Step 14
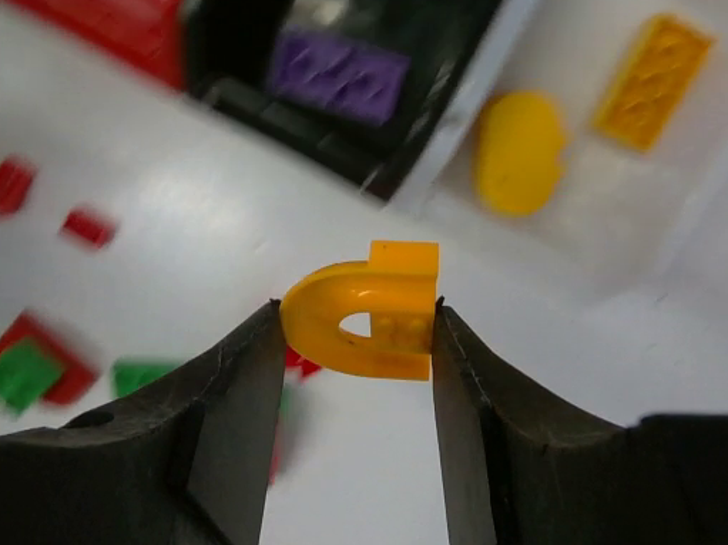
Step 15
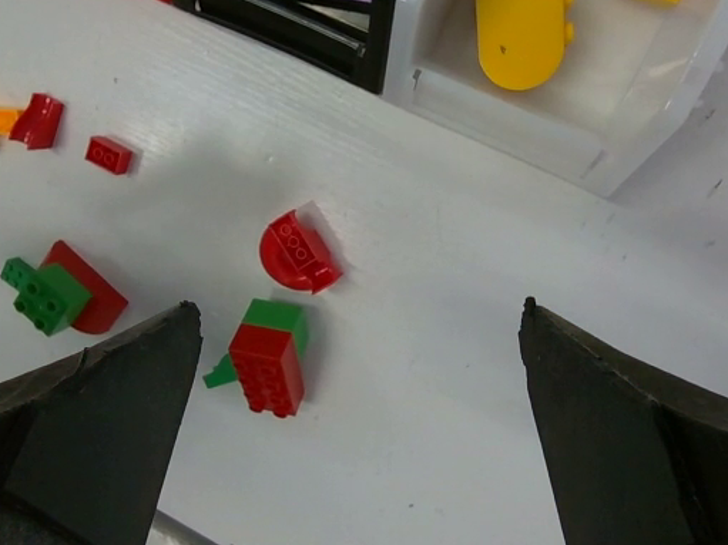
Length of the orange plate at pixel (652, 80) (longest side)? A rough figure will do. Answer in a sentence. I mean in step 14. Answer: I'd put the orange plate at pixel (652, 80) at 0.07 metres.
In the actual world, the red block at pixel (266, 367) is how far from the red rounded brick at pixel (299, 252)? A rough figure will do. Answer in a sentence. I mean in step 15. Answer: They're about 0.07 metres apart.
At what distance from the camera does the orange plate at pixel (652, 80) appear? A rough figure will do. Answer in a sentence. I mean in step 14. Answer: It's 0.29 metres away.
